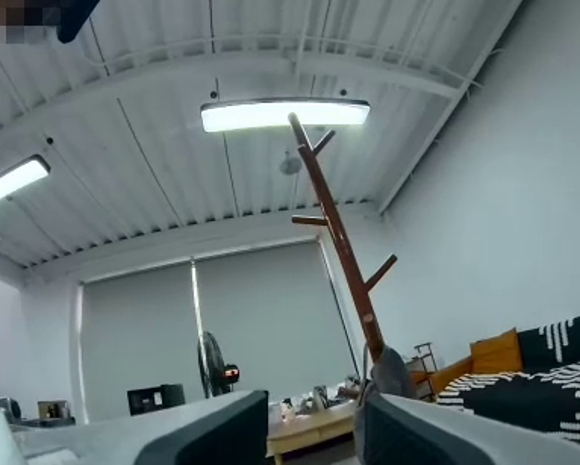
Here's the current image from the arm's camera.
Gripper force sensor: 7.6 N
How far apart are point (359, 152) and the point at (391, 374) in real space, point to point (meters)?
2.48
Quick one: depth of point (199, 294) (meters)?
2.67
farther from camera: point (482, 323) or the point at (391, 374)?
point (482, 323)
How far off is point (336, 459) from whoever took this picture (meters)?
1.38
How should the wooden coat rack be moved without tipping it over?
Grip the main pole and keep it upright
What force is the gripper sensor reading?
The gripper force sensor reads 7.6 N.
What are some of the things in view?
Coat rack, fan, ceiling lights, window blinds, table, cushion
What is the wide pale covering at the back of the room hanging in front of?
What looks like a large window
